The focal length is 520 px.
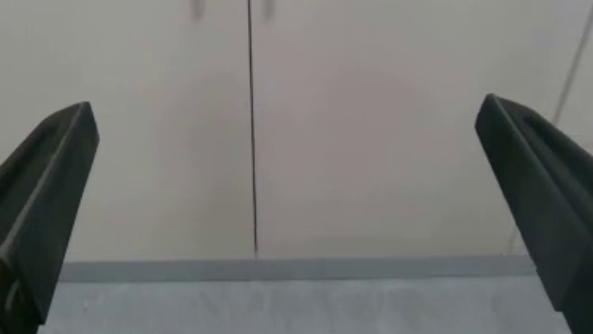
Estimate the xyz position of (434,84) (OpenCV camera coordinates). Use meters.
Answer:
(0.170, -0.104, 0.664)

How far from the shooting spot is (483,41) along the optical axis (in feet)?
2.07

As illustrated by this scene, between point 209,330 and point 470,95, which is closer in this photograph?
point 470,95

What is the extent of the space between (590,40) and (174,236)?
625mm

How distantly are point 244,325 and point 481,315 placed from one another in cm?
40.6

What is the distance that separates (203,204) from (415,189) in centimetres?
31.2

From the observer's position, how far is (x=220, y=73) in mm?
627

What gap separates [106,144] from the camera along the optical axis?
0.68 m

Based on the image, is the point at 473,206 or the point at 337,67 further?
the point at 473,206

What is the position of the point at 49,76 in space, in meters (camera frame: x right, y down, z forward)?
(-0.306, -0.111, 0.608)

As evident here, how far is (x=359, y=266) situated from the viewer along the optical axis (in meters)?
0.96

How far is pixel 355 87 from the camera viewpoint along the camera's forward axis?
657 millimetres

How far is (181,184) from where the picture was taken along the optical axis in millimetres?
737

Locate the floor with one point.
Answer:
(285,333)

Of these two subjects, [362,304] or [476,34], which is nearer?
[476,34]

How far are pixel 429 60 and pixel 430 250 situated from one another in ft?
1.15

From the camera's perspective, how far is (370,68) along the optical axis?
642 mm

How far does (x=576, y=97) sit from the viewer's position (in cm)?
69.5
